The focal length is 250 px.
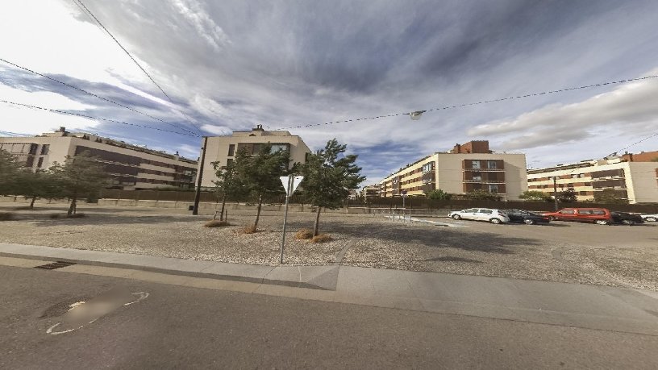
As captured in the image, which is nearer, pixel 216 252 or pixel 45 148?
pixel 216 252

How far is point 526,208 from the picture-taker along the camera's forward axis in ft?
129

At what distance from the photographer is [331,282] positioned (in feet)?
20.8

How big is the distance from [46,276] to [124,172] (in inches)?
3121

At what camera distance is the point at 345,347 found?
3.55 m

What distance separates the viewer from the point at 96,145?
6378 cm

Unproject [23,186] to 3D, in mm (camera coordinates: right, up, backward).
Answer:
(-22041, -116, -17781)

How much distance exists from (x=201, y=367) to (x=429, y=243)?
10436mm

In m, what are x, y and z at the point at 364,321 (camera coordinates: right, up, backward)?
(0.64, -2.43, -4.38)

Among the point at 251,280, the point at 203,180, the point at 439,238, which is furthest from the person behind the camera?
the point at 203,180

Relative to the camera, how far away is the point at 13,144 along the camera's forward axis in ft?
216

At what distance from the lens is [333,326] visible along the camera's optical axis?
13.7ft

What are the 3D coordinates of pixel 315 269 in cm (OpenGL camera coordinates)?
(-40, -252, -732)

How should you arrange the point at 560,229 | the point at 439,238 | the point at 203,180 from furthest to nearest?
the point at 203,180, the point at 560,229, the point at 439,238

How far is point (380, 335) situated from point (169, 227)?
47.7 ft

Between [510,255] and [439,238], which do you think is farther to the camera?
[439,238]

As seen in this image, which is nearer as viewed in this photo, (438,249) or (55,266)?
(55,266)

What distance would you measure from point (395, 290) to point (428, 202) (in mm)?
33354

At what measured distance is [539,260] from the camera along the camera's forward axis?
29.3 feet

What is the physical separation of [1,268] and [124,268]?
115 inches

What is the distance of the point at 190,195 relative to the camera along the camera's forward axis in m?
35.1

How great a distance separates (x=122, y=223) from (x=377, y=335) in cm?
1792

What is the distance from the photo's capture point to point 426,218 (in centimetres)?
2881
